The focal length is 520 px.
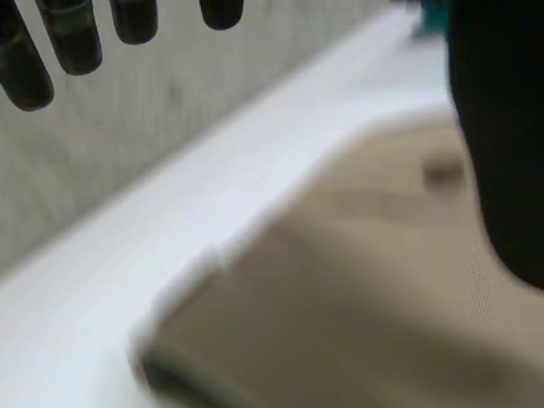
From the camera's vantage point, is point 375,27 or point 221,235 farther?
point 375,27

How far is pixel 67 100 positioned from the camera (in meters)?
0.608

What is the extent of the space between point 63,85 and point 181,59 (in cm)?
16.1

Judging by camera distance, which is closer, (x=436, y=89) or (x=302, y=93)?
(x=436, y=89)

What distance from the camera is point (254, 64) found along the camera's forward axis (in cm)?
75.5

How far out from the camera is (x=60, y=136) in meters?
0.608

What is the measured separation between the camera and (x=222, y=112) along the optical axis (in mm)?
733

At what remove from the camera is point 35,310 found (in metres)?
0.454

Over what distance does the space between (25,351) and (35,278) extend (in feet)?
0.529

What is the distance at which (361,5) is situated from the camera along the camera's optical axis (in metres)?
0.861

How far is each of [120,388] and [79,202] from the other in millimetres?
382

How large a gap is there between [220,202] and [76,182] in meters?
0.245

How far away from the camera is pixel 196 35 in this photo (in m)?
0.697

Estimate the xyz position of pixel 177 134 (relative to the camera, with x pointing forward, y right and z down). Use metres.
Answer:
(0.696, -0.127, -0.092)

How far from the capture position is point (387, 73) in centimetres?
57.8

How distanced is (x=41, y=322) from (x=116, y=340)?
120mm

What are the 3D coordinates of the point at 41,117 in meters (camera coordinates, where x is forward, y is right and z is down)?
(0.592, -0.267, -0.101)

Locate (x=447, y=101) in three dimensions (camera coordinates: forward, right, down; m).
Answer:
(0.444, 0.144, -0.084)

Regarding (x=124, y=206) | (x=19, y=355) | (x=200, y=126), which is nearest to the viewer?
(x=19, y=355)

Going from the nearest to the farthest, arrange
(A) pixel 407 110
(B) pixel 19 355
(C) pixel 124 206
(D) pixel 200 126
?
(B) pixel 19 355 < (A) pixel 407 110 < (C) pixel 124 206 < (D) pixel 200 126

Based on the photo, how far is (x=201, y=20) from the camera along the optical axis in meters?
0.698

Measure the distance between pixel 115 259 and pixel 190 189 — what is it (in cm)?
11.6

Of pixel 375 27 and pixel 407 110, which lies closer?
pixel 407 110
